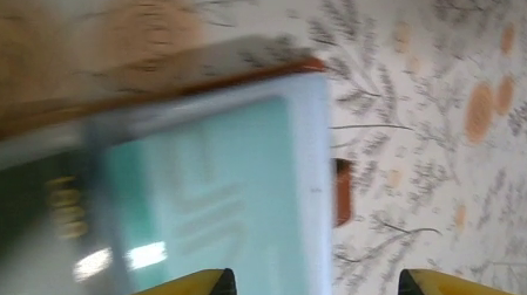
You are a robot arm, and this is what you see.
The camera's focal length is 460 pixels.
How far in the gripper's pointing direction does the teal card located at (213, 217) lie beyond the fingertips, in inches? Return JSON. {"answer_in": 1.4}
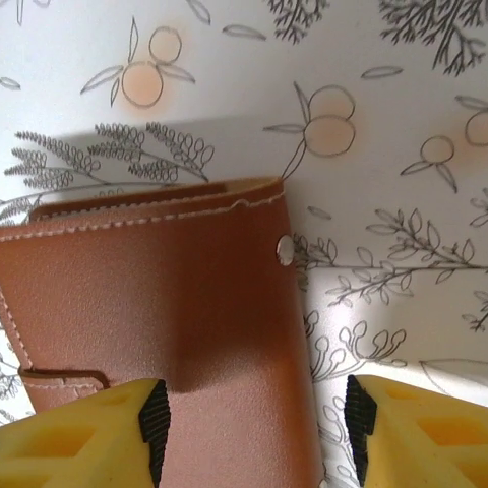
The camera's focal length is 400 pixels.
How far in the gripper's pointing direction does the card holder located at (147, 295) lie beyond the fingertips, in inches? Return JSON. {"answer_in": 0.4}
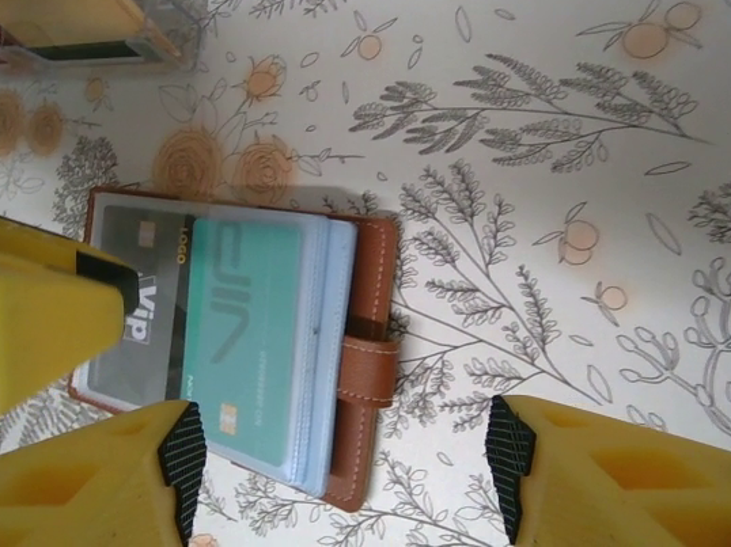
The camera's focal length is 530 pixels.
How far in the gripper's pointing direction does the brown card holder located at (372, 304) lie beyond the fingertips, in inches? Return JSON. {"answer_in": 3.2}
